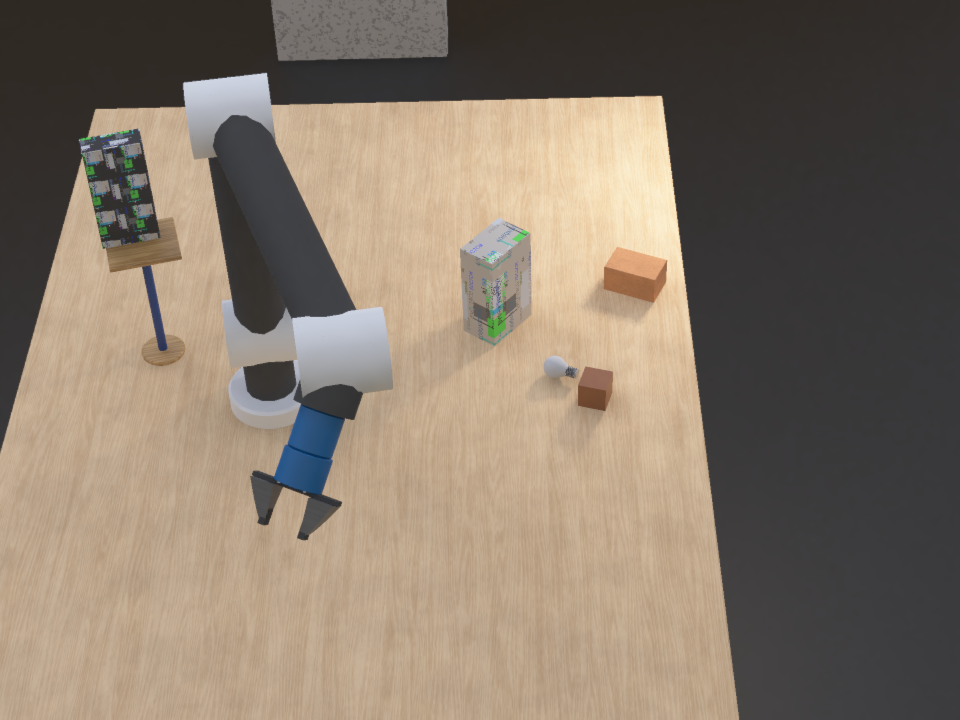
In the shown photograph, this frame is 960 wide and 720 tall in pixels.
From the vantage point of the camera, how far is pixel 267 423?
8.815 ft

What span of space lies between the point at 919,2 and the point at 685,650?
2856 millimetres

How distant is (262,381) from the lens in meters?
2.667

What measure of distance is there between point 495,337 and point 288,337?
363mm

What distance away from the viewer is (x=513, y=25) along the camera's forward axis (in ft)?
15.494

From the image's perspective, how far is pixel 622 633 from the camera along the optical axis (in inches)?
94.37

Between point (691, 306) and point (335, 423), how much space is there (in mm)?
1869

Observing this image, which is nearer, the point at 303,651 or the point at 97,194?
the point at 303,651

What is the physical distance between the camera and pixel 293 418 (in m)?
2.695

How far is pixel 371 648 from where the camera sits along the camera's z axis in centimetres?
239.1

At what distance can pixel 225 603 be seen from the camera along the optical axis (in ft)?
8.055

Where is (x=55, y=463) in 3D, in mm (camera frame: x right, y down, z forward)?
(-626, 153, 2661)

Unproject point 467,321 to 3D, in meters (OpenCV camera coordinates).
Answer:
(-0.020, -0.060, 2.828)

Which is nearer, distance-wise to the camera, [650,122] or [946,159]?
[650,122]

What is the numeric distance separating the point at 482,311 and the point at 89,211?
0.768m

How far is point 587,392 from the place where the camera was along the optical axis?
2692 millimetres

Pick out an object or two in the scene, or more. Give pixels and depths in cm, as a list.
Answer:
- block (595, 388): 268.1 cm

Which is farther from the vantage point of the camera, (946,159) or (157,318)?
(946,159)
